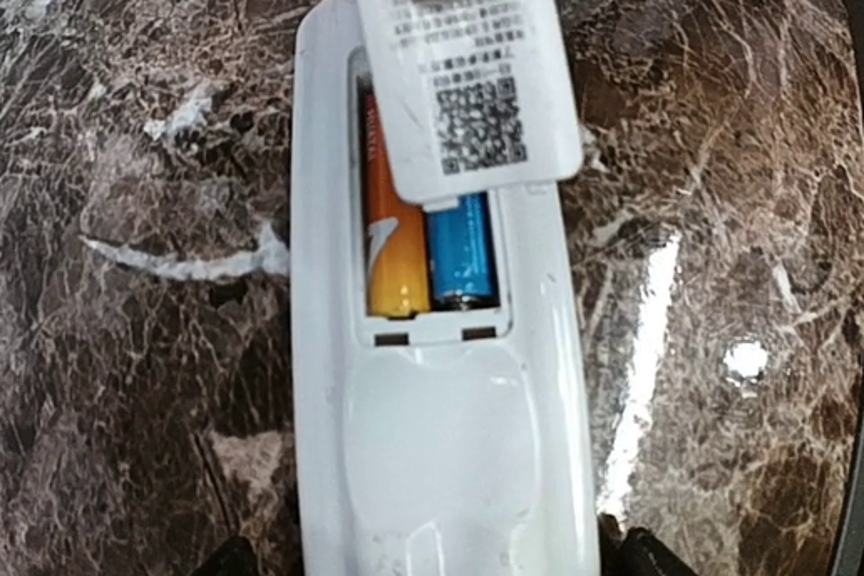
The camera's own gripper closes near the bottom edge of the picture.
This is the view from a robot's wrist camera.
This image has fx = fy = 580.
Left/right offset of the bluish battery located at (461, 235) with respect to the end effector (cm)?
right by 0.3 cm
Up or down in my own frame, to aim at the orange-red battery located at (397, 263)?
up
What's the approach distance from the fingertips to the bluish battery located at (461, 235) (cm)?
about 2.5 cm
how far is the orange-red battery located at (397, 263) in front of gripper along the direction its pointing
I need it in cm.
about 2.3 cm
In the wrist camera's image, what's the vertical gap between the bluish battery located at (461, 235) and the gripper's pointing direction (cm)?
up by 5.3 cm
